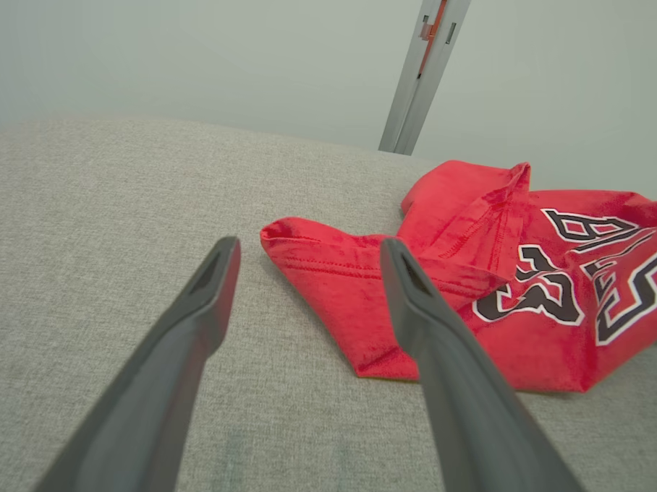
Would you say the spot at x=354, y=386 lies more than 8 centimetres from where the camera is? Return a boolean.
True

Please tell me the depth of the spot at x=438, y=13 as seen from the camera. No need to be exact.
60 centimetres.

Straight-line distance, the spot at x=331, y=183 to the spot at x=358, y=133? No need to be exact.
44 centimetres.

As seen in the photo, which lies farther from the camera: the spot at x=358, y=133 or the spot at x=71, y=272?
The spot at x=358, y=133.

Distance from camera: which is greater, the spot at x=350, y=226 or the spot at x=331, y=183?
The spot at x=331, y=183.

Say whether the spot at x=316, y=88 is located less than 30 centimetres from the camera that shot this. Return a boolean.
False

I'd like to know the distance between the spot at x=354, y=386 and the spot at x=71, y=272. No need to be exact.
18 centimetres.

